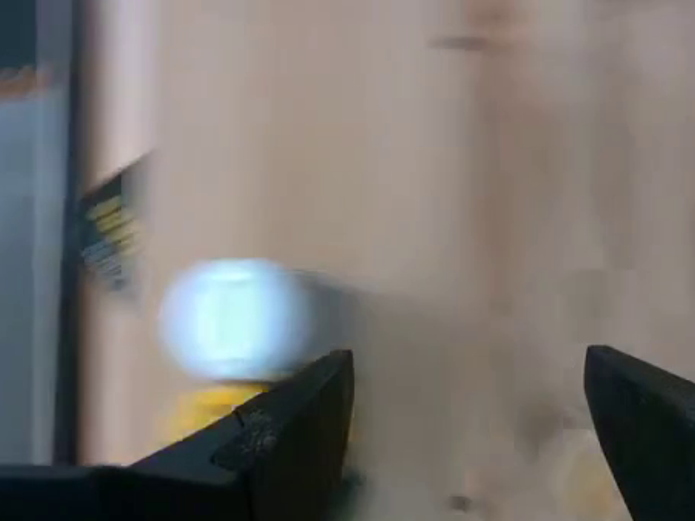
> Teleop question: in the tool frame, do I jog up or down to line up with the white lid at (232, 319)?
It's down in the gripper's frame.
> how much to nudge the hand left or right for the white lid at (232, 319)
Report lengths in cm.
Approximately 11.6 centimetres to the left.
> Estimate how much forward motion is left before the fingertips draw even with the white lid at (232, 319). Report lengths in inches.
I'd say 6.2 inches.
